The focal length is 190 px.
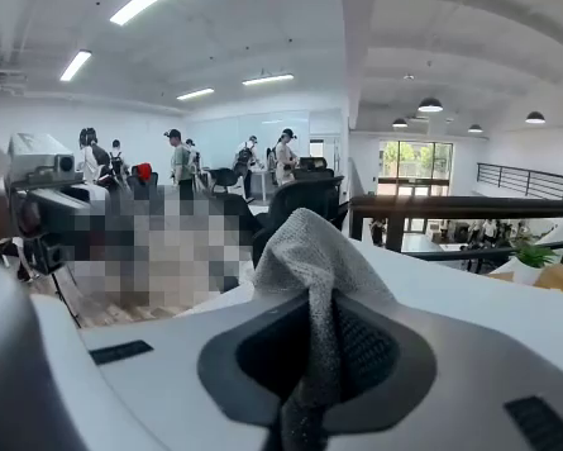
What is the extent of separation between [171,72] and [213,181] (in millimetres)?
5218

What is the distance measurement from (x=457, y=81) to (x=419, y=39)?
2.129 m

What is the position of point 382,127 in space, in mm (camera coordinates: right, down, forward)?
(3152, -3124, 5026)

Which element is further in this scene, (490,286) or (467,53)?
(467,53)

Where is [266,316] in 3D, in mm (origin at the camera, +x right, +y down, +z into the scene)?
(-7, 38, 81)

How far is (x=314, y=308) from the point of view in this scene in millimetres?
98

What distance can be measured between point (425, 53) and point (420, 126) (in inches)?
111.00

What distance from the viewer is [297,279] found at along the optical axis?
0.109 metres

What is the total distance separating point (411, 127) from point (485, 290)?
679.2 centimetres

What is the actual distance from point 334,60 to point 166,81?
4874mm

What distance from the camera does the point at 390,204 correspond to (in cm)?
60.4

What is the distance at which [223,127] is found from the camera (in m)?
5.210

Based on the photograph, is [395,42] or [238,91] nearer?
[395,42]

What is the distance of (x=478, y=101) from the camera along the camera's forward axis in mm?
3171

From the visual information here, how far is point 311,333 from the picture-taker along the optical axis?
0.101 m

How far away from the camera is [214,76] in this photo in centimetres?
452.6

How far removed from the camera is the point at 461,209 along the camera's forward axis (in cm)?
51.1

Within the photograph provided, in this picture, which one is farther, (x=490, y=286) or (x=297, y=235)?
(x=490, y=286)

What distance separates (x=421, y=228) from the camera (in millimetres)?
6262

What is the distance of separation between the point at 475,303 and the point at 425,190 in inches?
289.80

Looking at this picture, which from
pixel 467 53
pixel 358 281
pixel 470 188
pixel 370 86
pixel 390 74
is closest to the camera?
pixel 358 281

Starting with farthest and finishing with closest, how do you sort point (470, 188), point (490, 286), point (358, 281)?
point (470, 188)
point (490, 286)
point (358, 281)

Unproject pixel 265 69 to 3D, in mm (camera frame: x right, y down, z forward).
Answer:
(-627, -4018, 4121)
